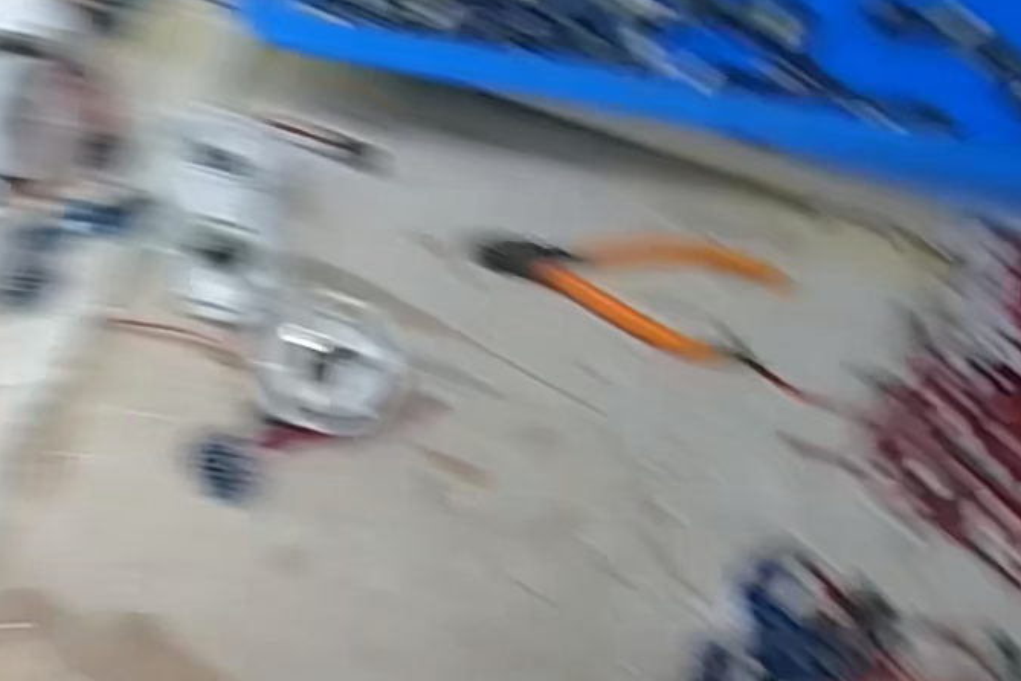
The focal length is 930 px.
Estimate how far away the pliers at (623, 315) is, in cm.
40.8
